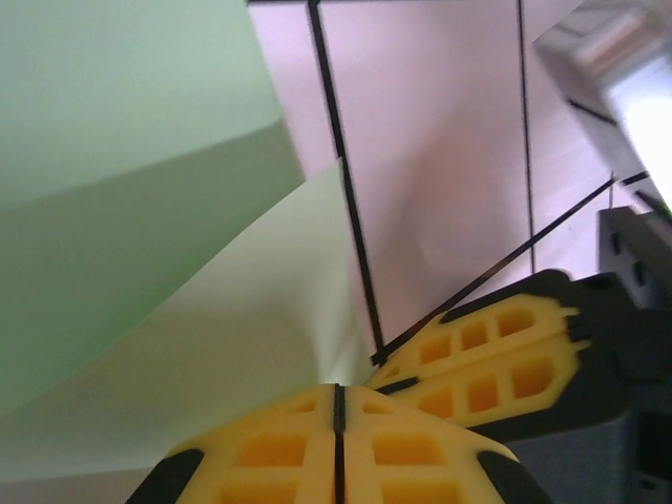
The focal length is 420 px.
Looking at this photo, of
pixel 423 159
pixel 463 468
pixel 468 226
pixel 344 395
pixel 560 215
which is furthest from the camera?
pixel 560 215

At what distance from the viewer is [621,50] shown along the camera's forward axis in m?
0.065

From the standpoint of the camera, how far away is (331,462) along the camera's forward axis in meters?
0.061

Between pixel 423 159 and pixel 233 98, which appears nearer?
pixel 233 98

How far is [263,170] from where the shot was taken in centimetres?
9.5

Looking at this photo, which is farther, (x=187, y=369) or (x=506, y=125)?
(x=506, y=125)

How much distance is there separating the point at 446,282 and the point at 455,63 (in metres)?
0.073

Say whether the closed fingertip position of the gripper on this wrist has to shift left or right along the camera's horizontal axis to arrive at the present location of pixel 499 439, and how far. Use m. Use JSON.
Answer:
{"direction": "right", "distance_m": 0.032}

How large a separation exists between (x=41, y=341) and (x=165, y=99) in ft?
0.162

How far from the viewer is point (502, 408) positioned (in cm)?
9.0

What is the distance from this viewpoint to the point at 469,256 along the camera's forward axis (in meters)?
0.155

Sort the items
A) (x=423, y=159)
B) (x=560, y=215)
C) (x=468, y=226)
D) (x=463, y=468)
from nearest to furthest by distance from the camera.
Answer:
(x=463, y=468)
(x=423, y=159)
(x=468, y=226)
(x=560, y=215)

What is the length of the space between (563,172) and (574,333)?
130mm

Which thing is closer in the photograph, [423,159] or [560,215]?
[423,159]

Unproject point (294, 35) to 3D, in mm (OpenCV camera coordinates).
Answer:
(-9, -51, 95)

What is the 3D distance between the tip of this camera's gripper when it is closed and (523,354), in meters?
0.046

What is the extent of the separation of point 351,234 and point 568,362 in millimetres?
60

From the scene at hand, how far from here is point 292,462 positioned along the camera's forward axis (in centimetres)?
7.2

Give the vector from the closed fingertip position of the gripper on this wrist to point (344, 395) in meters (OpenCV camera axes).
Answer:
(0.001, -0.006, -0.010)

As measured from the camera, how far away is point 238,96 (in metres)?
0.089

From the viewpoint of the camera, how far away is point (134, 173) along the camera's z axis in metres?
0.078

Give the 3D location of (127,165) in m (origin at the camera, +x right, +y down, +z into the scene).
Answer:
(-0.038, -0.017, 0.077)

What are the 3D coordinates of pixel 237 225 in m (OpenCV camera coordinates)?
(-0.021, -0.007, 0.093)

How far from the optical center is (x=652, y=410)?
7.7 centimetres

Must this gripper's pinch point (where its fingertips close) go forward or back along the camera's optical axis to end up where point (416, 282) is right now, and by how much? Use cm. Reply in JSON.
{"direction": "forward", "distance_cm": 4.3}
